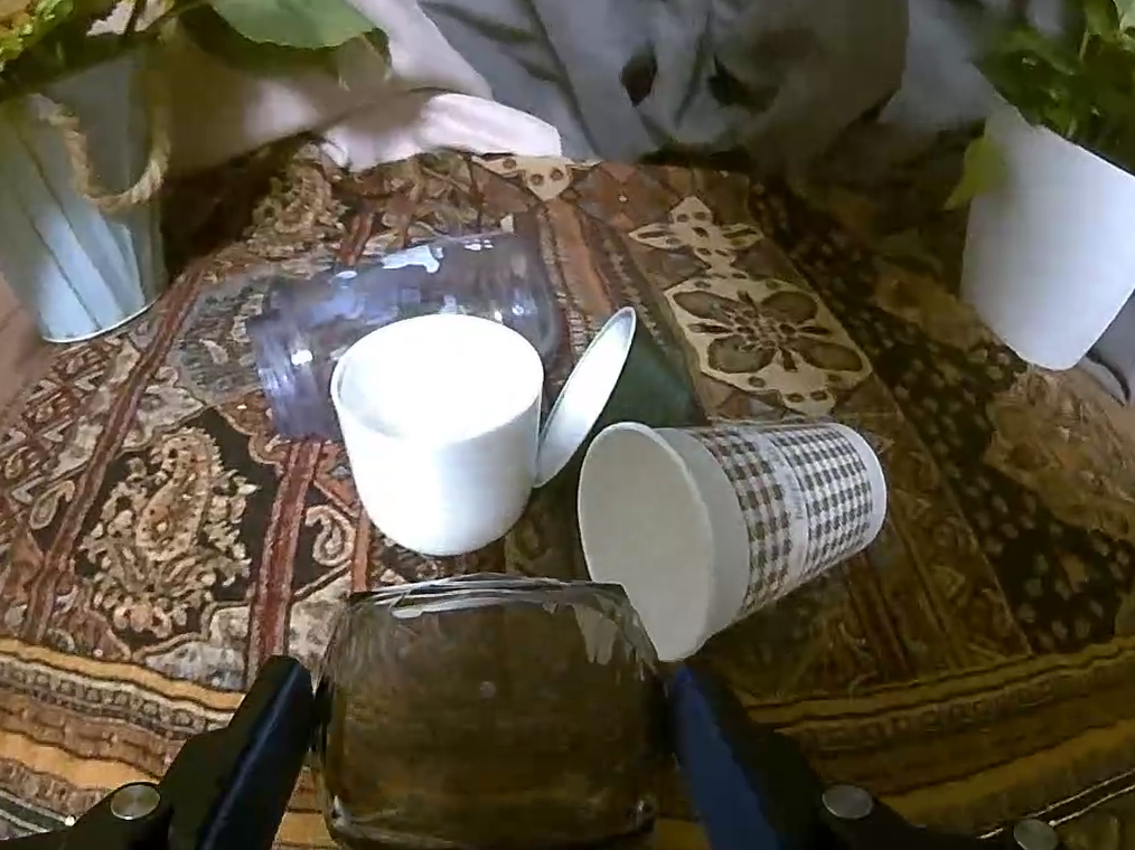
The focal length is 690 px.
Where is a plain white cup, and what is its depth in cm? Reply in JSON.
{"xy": [438, 400], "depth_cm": 21.6}
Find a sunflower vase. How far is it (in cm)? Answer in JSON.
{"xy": [83, 268], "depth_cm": 32.8}
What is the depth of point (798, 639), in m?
0.221
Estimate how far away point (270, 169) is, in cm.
44.7
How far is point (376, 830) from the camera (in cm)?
9.8
